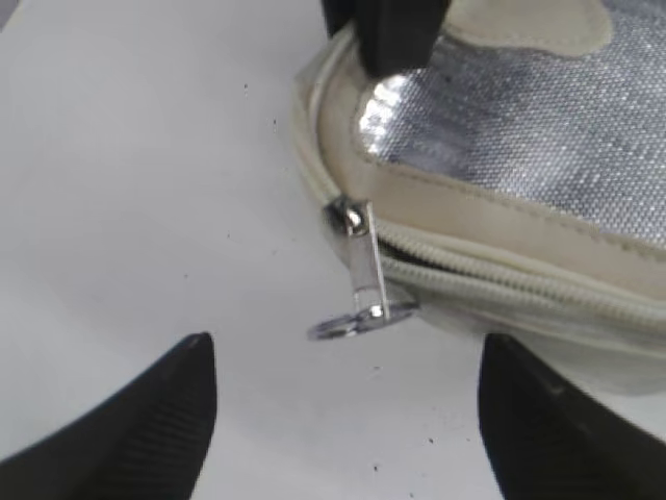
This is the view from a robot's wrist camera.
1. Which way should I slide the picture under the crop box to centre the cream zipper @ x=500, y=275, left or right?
left
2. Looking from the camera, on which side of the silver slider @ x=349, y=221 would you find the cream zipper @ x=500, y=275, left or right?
right
